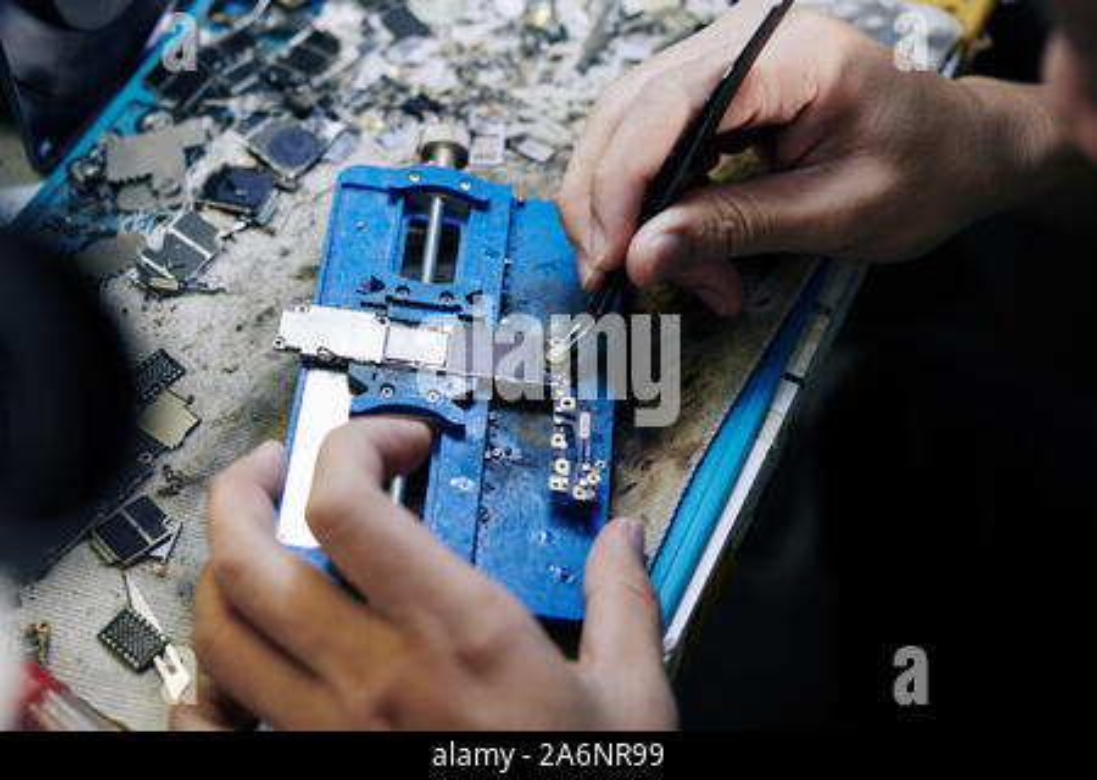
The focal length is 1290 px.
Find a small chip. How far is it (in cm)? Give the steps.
Pixel: (130, 532)
Edge pixels: (96, 552), (164, 515)
Size in pixels = sqrt((164 - 96)^2 + (552 - 515)^2) = 77 px
Physical size: about 2.2 cm
Distance from the camera = focal length * physical size / size in pixels = 1290 * 2.2 / 77 = 36.9 cm
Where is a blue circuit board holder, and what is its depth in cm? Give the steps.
Pixel: (471, 430)
Edge pixels: (403, 171), (554, 620)
Size in pixels = sqrt((554 - 403)^2 + (620 - 171)^2) = 474 px
Physical size: about 13.9 cm
Distance from the camera = focal length * physical size / size in pixels = 1290 * 13.9 / 474 = 37.8 cm
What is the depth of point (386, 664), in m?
0.301
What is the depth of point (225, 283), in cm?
40.7
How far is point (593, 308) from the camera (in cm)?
39.1
